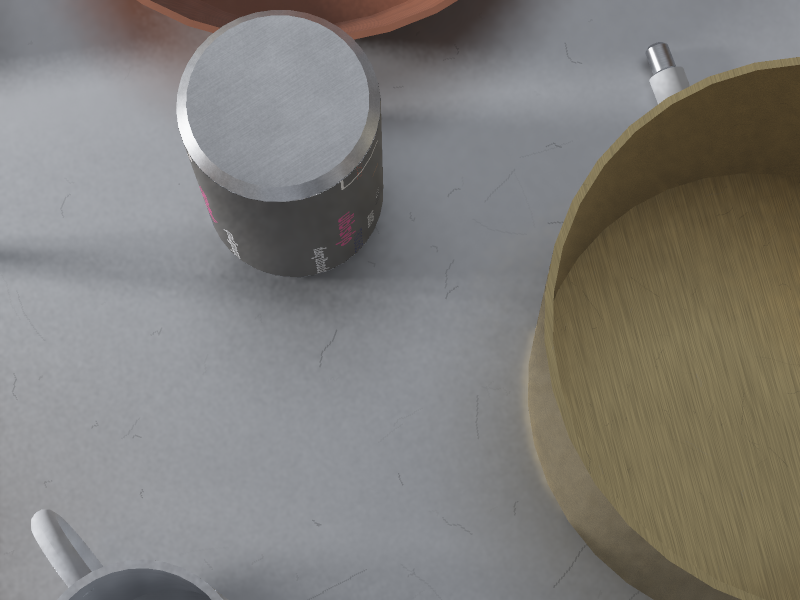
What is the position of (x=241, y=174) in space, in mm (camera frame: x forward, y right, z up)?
(589, -56, 45)

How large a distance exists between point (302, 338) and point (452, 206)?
0.085 meters

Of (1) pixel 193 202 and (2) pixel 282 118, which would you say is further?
(1) pixel 193 202

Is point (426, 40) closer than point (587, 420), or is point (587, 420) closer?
point (587, 420)

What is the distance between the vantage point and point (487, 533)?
2.186ft

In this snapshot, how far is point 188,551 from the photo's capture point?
0.664 meters

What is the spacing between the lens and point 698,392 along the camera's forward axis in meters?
0.677

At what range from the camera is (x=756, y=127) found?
25.59 inches

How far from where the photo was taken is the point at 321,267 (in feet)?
2.236

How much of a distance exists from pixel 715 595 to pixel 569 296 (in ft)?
0.541

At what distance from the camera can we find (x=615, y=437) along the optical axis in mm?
672

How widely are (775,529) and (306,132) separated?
248mm

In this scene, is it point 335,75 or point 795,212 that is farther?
point 795,212

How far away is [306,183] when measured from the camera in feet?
1.930

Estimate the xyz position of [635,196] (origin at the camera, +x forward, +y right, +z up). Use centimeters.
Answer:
(68.1, 9.7, 4.3)

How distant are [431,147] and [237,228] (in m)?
0.109

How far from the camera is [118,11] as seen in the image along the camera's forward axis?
72.4cm

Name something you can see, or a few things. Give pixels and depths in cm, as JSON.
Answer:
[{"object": "mug", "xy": [111, 577], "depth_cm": 58.2}]
